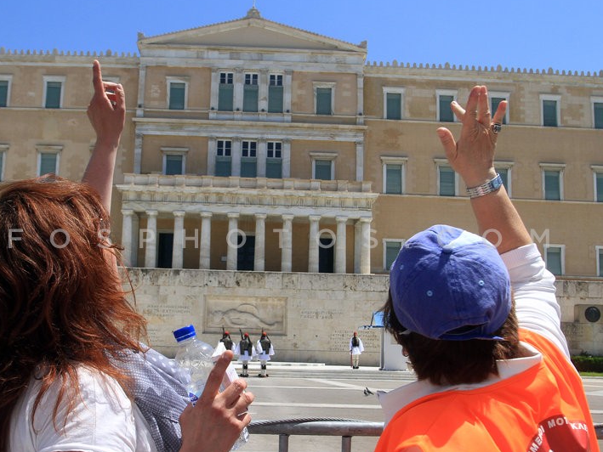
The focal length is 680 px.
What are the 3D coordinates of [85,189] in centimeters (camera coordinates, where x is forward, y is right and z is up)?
(181, -58, 10)

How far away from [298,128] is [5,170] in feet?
55.6

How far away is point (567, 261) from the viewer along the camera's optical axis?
39.4 m

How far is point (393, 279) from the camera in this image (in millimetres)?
1654

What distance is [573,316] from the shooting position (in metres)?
28.3

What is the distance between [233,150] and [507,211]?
119 ft

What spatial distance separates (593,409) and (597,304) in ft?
59.5

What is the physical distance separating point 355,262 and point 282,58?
12.6m

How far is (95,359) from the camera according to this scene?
1.59 meters

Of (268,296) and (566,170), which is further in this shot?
(566,170)

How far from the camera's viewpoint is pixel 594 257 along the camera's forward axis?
39693mm

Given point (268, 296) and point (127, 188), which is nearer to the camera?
point (268, 296)

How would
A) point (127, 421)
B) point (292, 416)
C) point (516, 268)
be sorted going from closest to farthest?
1. point (127, 421)
2. point (516, 268)
3. point (292, 416)

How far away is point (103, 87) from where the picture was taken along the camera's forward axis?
2713mm

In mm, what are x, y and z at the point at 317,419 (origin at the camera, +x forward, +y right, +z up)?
(3053, 73, -871)

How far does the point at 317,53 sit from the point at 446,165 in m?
9.92

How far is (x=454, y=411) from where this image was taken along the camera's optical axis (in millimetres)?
1438

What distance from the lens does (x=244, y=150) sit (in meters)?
38.4

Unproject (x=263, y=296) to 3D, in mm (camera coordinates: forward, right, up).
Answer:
(26410, -1493, -2766)

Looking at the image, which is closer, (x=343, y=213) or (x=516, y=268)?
(x=516, y=268)

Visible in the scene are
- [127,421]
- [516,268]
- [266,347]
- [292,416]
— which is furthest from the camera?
[266,347]

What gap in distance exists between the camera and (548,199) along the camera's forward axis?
40.2m

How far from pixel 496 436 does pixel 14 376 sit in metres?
1.07
